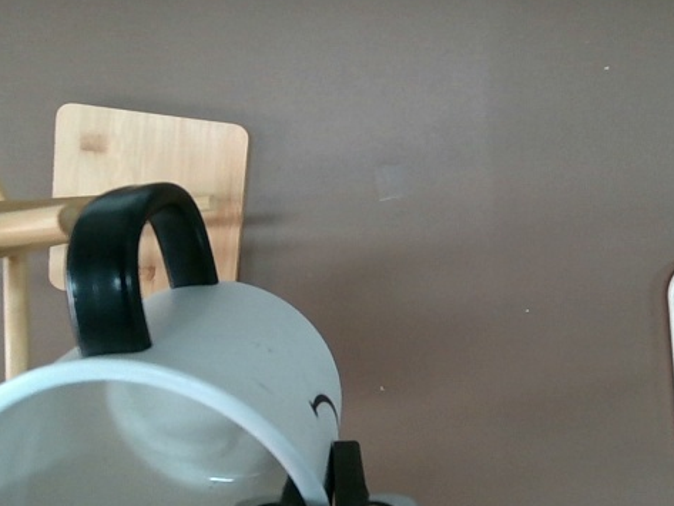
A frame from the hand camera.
Looking through the camera, the white cup near (191, 386) is about 0.122 metres away.
Measured from the camera, the closer of the spot at (250, 415) and the spot at (523, 47) is the spot at (250, 415).
Relative to the camera, the spot at (365, 6) sits at a depth of 0.476 metres.
From the lens, the spot at (505, 416) is about 0.521 metres away.
The spot at (221, 24) is at a depth of 0.478 metres.
The camera's distance to the spot at (194, 168) comes out to 0.484 metres.
